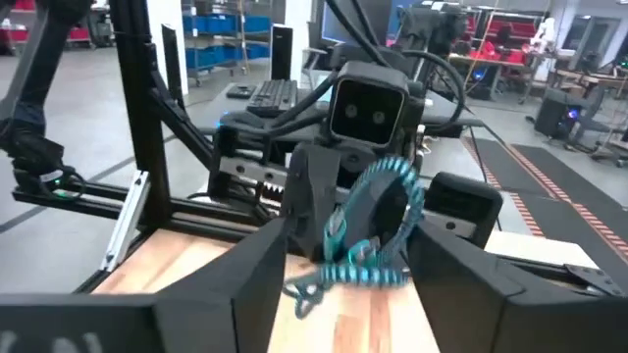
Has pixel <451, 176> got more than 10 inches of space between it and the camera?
No.

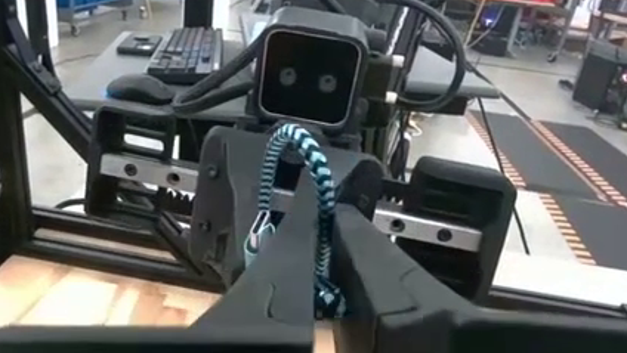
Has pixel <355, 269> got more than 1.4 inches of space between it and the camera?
Yes.

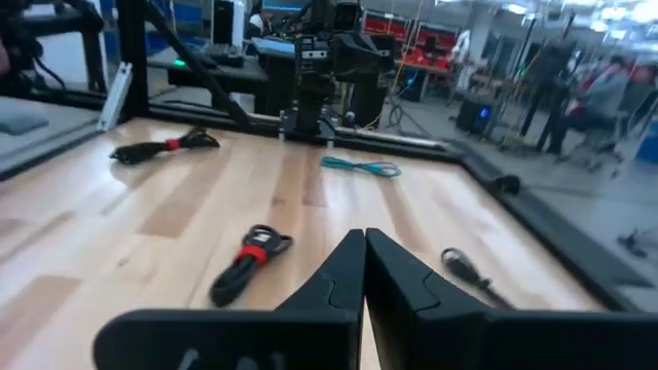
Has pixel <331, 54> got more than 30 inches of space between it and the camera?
No.

